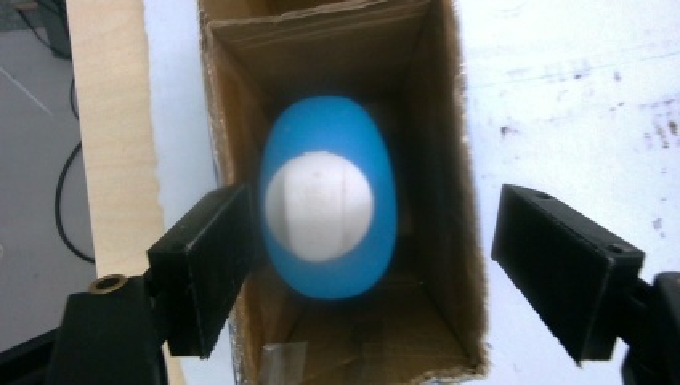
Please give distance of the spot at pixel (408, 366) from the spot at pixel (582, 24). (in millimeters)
313

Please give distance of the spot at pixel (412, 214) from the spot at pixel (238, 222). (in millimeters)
198

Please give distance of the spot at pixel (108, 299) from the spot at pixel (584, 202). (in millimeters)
330

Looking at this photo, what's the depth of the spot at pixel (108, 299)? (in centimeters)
6.1

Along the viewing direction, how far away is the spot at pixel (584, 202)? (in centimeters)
28.5

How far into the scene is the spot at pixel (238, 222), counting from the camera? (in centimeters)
9.1

